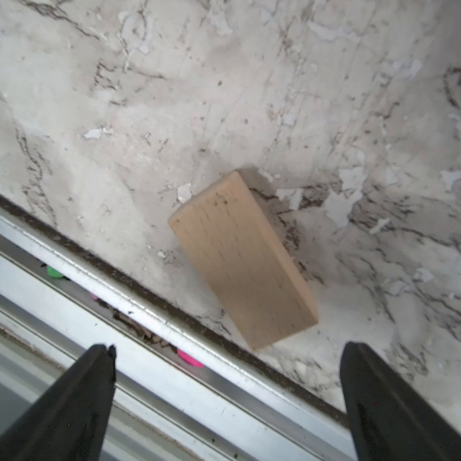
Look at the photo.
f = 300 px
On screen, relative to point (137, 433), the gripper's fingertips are higher.
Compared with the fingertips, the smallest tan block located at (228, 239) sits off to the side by 2 millimeters to the right.
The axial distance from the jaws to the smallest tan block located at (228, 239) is 25 millimeters.
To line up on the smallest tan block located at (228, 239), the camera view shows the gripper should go up.
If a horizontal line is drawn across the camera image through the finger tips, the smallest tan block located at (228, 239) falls above it.
